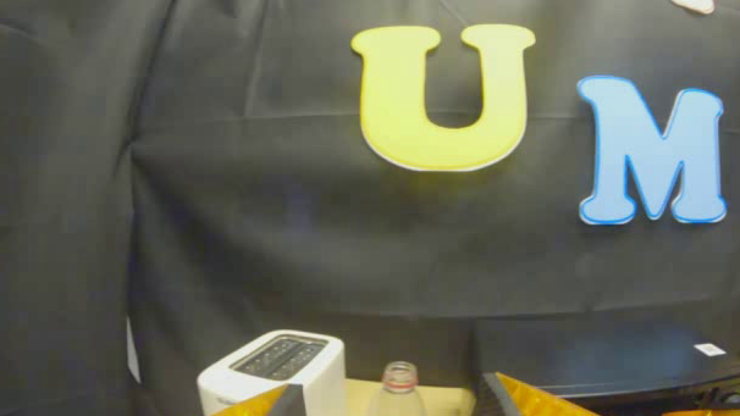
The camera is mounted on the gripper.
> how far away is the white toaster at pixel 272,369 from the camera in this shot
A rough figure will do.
The white toaster at pixel 272,369 sits about 44 cm away.
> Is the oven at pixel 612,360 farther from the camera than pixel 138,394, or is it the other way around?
That's pixel 138,394.
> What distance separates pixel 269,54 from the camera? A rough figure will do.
Its depth is about 78 cm.
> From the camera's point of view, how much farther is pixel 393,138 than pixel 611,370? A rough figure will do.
By about 36 cm.
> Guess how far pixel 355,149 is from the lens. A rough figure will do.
Roughly 72 cm from the viewpoint.
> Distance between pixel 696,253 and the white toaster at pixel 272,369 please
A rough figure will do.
My estimate is 81 cm.
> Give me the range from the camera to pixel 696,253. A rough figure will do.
Close to 59 cm.
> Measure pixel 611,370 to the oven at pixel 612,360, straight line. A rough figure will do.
I get 3 cm.
